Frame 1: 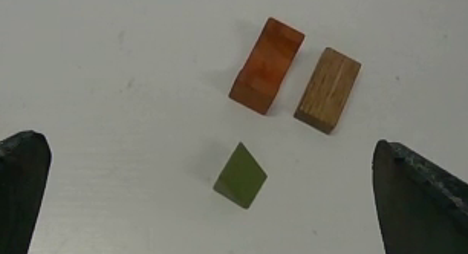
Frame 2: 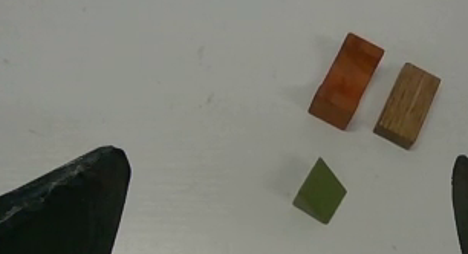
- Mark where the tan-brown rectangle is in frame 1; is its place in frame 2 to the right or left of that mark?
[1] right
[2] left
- [1] right
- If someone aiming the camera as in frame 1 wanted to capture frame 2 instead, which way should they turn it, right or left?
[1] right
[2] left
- [2] left
